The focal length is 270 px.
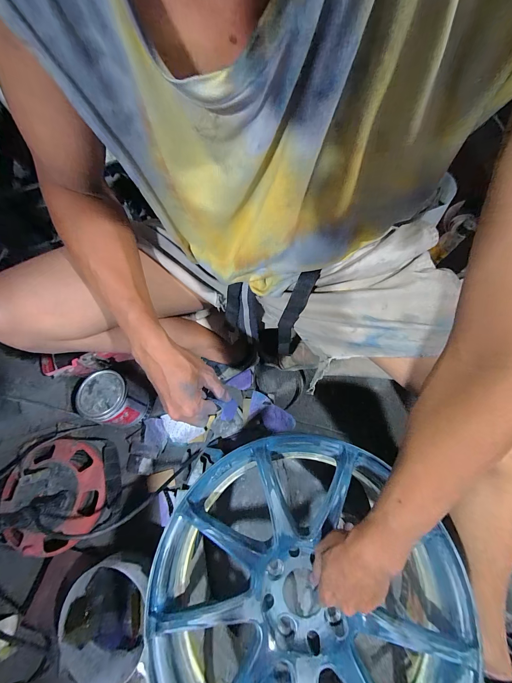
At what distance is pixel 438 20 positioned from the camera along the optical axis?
128 millimetres

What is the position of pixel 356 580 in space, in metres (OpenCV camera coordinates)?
(0.109, 0.260, 0.291)

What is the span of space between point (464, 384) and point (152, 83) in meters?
0.33

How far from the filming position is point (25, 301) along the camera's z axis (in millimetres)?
335

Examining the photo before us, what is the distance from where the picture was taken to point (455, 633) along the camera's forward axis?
35.1cm

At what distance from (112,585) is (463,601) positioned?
0.58m

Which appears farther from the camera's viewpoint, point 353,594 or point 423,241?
point 423,241

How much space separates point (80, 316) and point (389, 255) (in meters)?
0.43

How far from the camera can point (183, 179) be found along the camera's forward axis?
242 millimetres

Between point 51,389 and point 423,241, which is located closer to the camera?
point 423,241

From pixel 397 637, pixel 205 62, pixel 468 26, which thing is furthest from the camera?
pixel 397 637

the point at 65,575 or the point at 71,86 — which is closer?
the point at 71,86

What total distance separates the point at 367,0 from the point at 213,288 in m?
0.34

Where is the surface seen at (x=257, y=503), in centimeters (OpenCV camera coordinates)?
(0.2, 35.0, 57.4)

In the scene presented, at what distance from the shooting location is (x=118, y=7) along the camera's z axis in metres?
0.15

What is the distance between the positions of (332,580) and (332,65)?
461 millimetres

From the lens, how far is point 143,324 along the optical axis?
0.33m

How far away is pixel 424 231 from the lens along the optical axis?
0.37 m

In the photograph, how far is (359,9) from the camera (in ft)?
0.44

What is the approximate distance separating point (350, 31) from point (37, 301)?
40.0 cm

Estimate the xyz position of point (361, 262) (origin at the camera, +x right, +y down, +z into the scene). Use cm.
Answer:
(14.5, -10.9, 36.5)

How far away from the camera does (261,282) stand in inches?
15.12

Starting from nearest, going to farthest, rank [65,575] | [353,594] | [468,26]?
[468,26] < [353,594] < [65,575]
